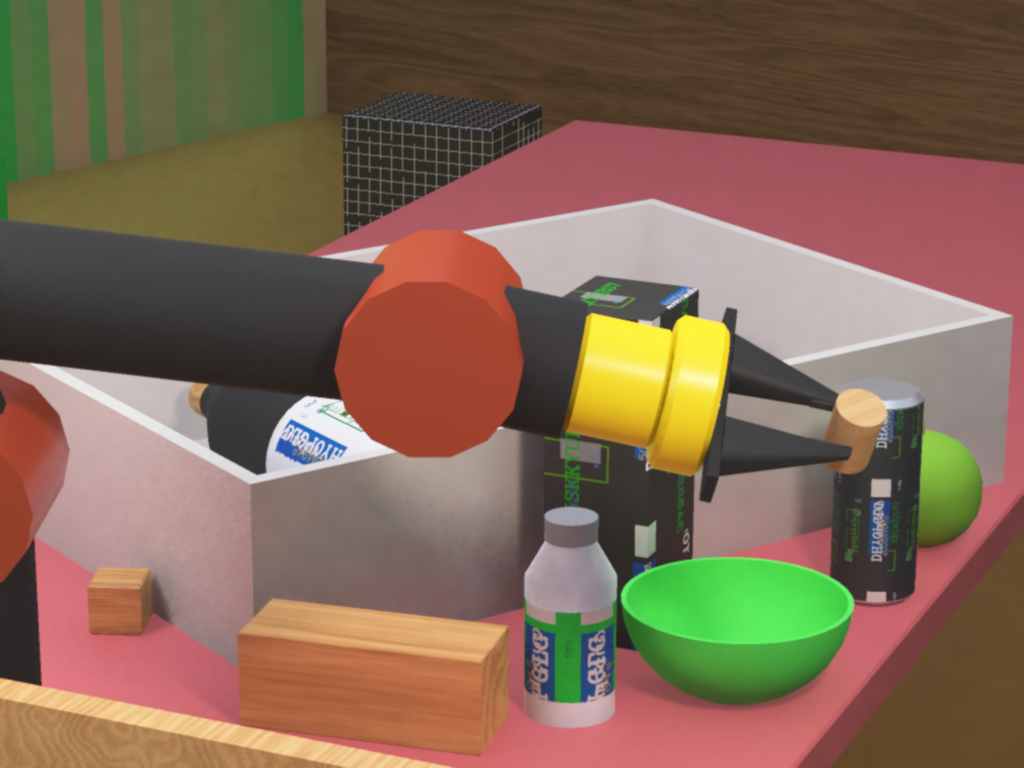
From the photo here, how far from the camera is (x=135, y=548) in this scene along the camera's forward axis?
1.785 meters

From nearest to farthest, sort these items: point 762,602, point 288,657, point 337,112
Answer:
point 288,657 → point 762,602 → point 337,112

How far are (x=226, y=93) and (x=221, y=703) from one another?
14.513 feet

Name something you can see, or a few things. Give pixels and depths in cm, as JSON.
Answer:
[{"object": "bowl", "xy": [736, 615], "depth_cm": 172.1}, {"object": "can", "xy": [881, 504], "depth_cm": 176.8}]

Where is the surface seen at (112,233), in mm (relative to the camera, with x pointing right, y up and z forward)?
(-198, 74, 1434)

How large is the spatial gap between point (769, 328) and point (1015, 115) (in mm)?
3004

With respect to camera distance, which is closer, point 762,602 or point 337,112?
point 762,602

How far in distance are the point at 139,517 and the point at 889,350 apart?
1.671 ft

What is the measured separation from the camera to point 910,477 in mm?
1770

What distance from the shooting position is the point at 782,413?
187.5 centimetres

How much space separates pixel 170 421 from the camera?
2.068 metres

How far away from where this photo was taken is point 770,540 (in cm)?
189.8

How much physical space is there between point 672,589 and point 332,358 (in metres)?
0.381

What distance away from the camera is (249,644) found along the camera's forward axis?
160.4cm

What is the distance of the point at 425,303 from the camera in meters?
1.381

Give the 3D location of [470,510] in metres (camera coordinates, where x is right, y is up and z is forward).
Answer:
(-0.025, -0.076, 1.746)

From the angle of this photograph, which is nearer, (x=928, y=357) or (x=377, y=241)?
(x=928, y=357)

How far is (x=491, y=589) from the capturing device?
1771mm
